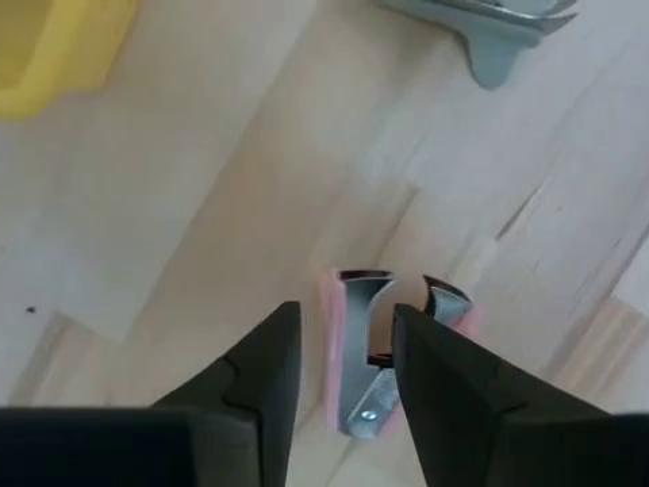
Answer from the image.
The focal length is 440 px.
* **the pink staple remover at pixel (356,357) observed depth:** 13.4 cm
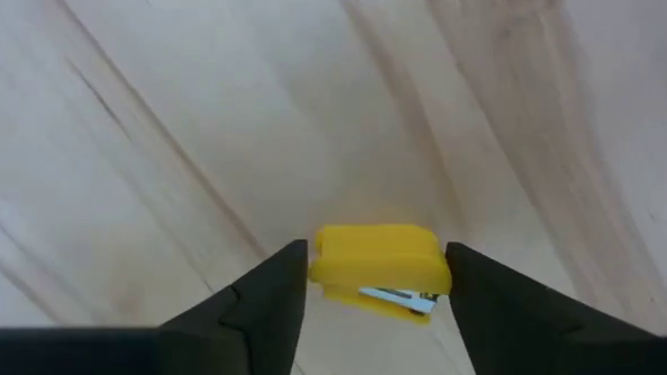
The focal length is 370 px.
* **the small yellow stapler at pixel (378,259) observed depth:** 8.9 cm
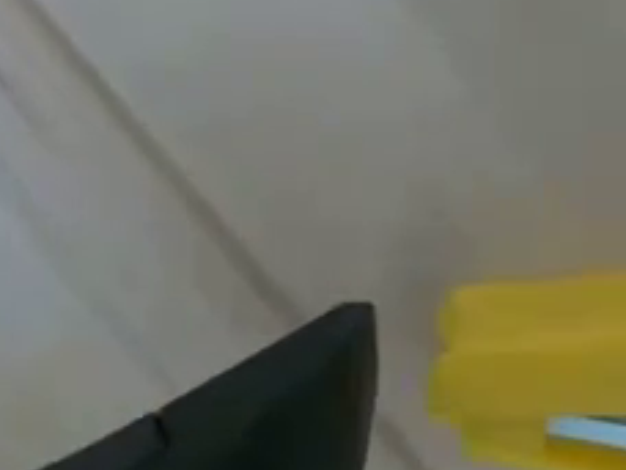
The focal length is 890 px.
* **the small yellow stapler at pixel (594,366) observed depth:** 9.2 cm
